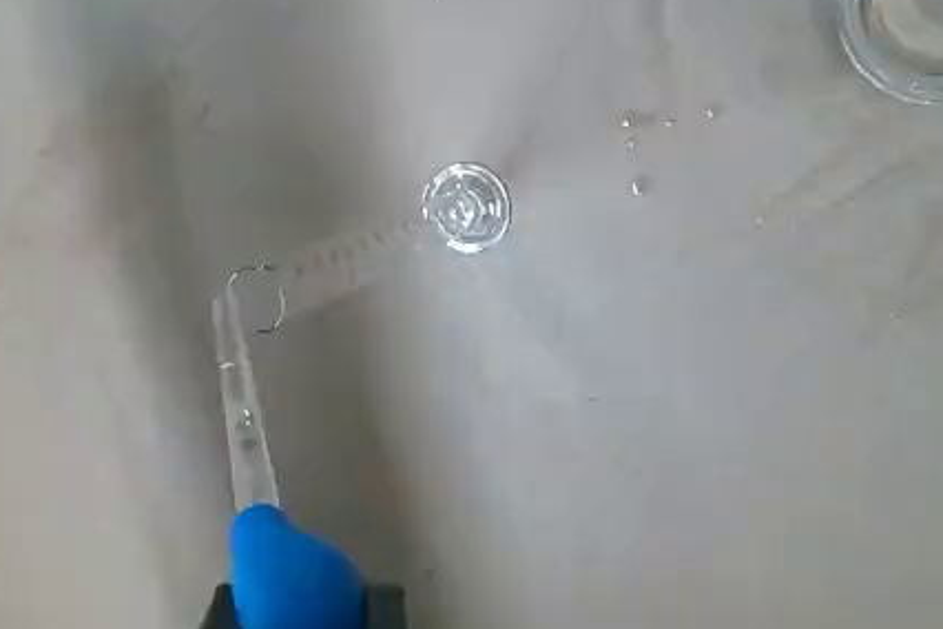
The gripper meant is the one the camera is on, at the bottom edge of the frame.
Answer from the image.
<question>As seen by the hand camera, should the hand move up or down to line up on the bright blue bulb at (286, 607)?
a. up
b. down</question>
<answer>a.</answer>
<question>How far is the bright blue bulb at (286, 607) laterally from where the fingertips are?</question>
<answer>3 mm to the left</answer>
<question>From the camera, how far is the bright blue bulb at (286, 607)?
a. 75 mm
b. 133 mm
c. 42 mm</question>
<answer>b.</answer>
